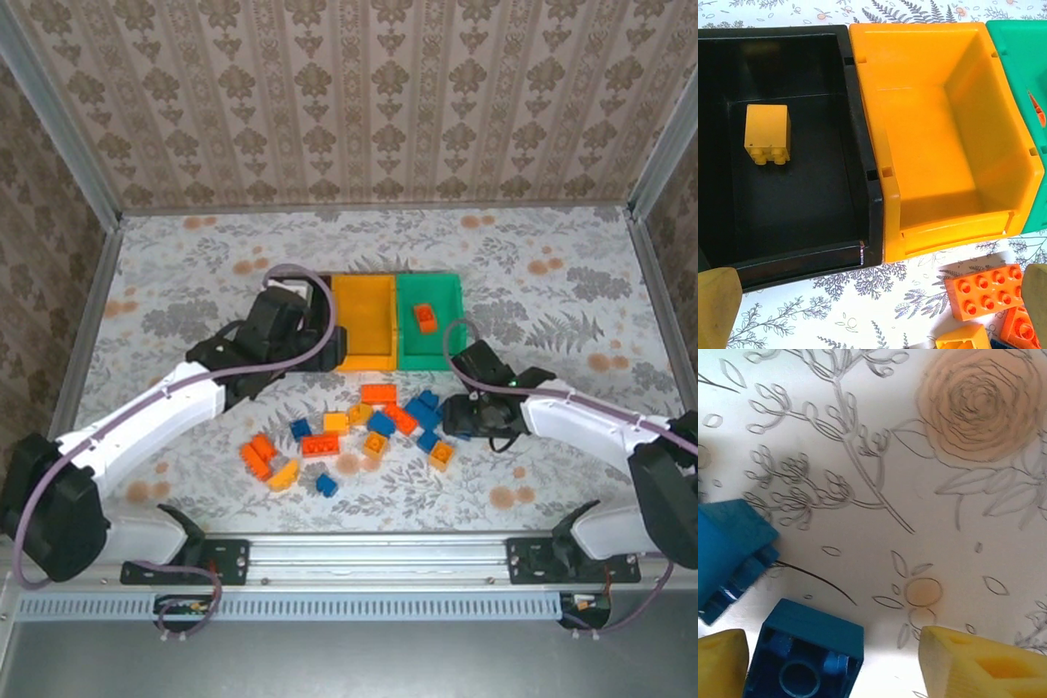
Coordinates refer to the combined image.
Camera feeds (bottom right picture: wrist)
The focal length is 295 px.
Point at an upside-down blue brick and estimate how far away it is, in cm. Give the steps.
Position in the image: (806, 660)
Edges: (754, 650), (855, 681)
Size in the image = sqrt((855 - 754)^2 + (681 - 650)^2) = 106 px
True size: about 3.3 cm
Depth = focal length * true size / size in the image = 295 * 3.3 / 106 = 9.2 cm
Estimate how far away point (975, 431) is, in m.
0.093
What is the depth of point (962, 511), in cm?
9.7
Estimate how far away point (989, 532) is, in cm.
9.7
